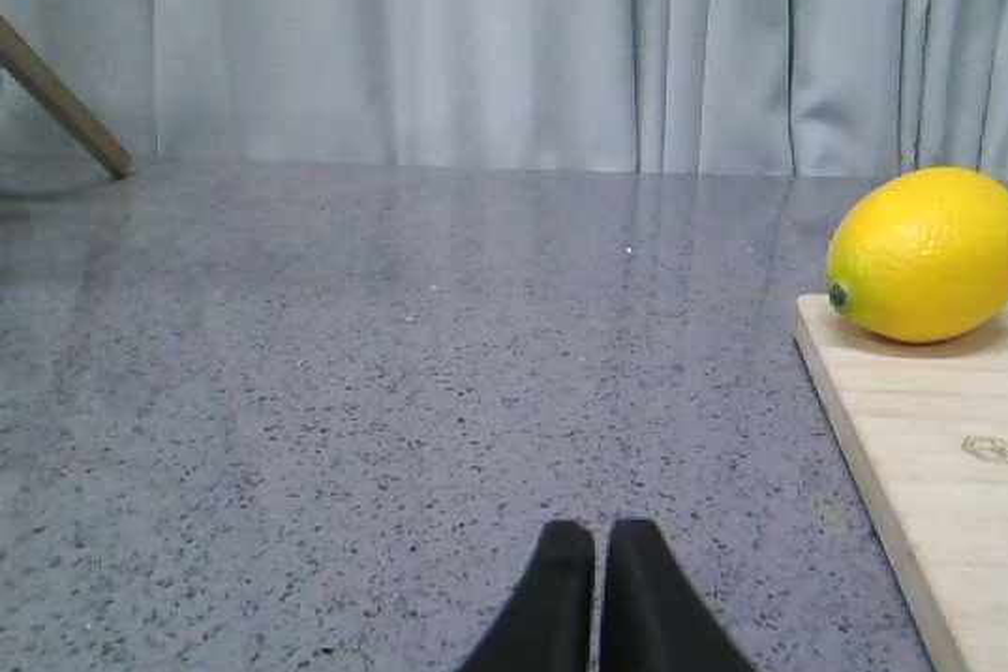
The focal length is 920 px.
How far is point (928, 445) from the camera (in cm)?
29.4
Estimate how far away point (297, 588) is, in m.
0.246
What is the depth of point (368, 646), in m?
0.227
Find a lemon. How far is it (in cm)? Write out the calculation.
Position in the image: (928, 258)
Edge pixels: (931, 168), (931, 340)
Span in the image = 340 − 168 = 172 px
True span ≈ 6.8 cm
Depth = focal length × true span ÷ span in the image = 920 × 6.8 ÷ 172 = 36.4 cm
